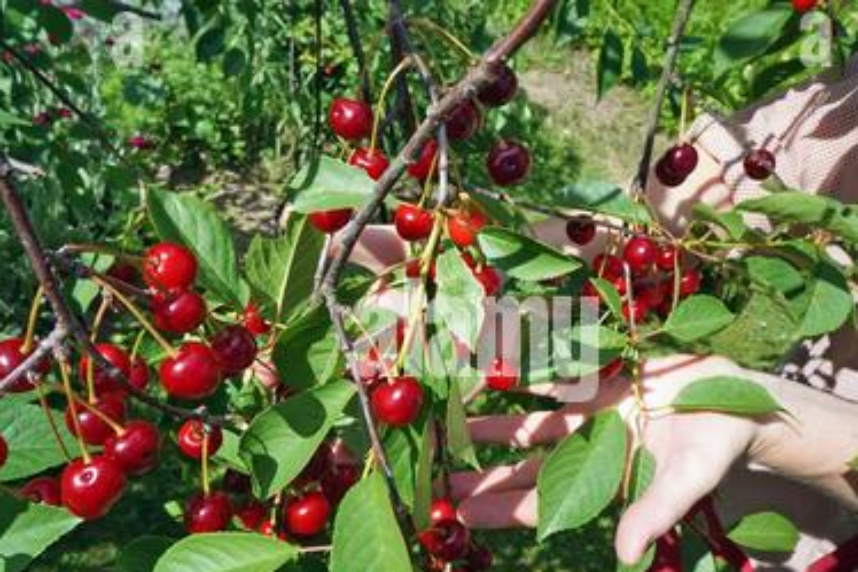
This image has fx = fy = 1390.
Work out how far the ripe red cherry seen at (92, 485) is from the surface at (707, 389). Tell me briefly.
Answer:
About 24.0 cm, straight-line.
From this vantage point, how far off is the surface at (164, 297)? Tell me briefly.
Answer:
It's about 44.2 cm away.
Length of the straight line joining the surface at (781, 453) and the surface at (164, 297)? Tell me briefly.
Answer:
Approximately 29.0 cm.
